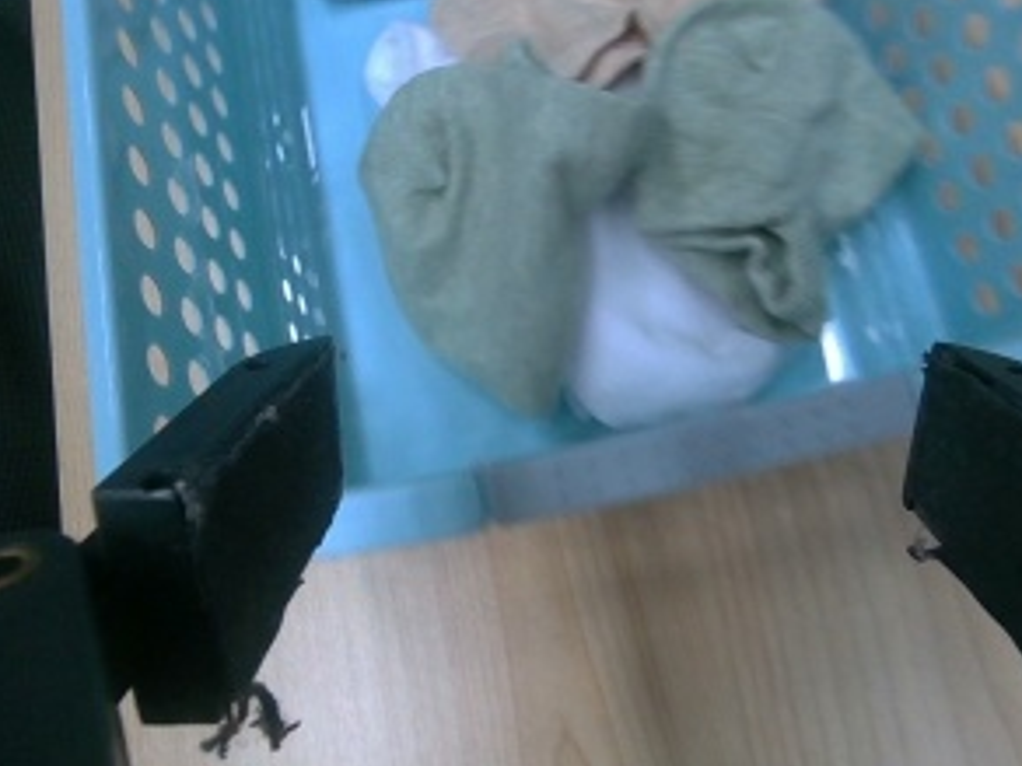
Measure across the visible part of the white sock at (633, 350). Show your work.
Actual size ≈ 4.3 cm
Opposite edges: (582, 408), (691, 285)
Size in the image = √((691 - 582)² + (408 - 285)²) = 164 px
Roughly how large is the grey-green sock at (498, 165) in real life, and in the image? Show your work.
Actual size ≈ 7.6 cm
Opposite edges: (434, 349), (534, 65)
Size in the image = √((534 - 434)² + (349 - 65)²) = 301 px
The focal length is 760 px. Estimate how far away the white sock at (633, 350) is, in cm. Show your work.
Depth = focal length · actual size / size in the image = 760 · 4.3 / 164 = 19.9 cm
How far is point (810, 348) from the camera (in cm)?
22.0
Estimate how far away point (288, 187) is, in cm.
23.3
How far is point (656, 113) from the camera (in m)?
0.193
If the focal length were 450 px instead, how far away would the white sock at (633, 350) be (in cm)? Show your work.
Depth = focal length · actual size / size in the image = 450 · 4.3 / 164 = 11.8 cm
